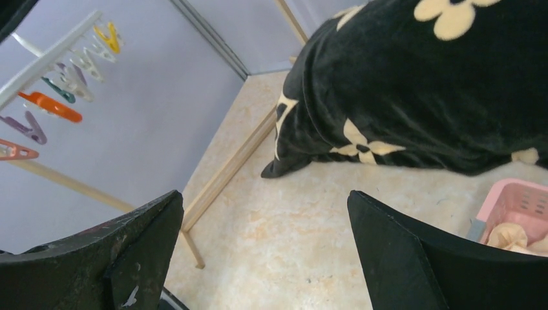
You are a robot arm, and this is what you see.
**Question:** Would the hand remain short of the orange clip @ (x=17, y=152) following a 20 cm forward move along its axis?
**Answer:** No.

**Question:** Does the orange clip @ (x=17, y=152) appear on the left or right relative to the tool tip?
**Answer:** Left.

